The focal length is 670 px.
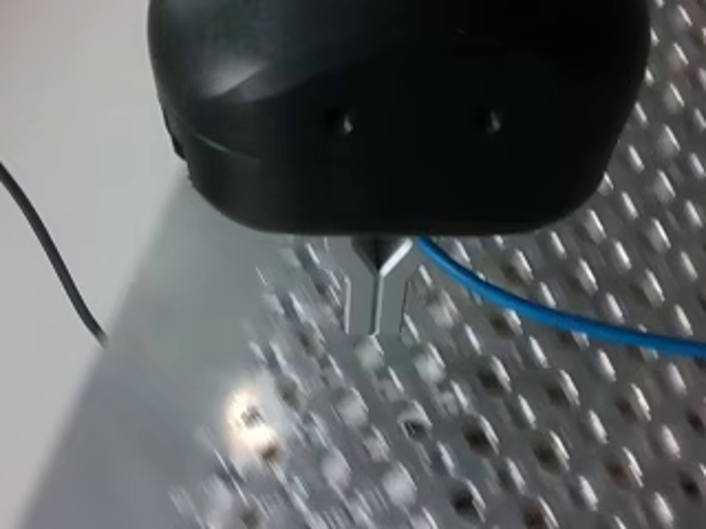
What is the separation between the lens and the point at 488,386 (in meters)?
0.21

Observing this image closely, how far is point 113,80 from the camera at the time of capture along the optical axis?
293mm

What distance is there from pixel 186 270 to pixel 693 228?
0.574ft

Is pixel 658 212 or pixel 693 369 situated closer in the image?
pixel 693 369

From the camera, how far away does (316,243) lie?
242 mm

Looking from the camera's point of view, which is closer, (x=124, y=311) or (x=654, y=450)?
(x=654, y=450)

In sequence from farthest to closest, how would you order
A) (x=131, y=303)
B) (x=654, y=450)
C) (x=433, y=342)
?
(x=131, y=303)
(x=433, y=342)
(x=654, y=450)

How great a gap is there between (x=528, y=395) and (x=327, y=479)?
67mm

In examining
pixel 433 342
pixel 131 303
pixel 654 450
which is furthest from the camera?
pixel 131 303

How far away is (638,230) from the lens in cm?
23.0

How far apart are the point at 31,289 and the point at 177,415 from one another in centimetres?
8.0

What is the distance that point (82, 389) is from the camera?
0.23 meters

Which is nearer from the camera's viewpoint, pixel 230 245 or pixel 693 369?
pixel 693 369

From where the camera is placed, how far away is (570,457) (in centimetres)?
19.8

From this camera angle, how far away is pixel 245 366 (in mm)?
223

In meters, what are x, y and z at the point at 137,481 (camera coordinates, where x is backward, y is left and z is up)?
(-0.209, 0.068, -0.069)

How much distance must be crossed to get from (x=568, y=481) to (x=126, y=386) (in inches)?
5.66

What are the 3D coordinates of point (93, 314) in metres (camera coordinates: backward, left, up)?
(-0.240, 0.094, -0.018)

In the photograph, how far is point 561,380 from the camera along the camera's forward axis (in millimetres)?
209

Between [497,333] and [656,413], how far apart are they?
0.05 m

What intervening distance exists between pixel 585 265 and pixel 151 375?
15.1 centimetres

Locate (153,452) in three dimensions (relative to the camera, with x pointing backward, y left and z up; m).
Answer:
(-0.213, 0.065, -0.061)

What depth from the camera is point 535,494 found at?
19.5 centimetres
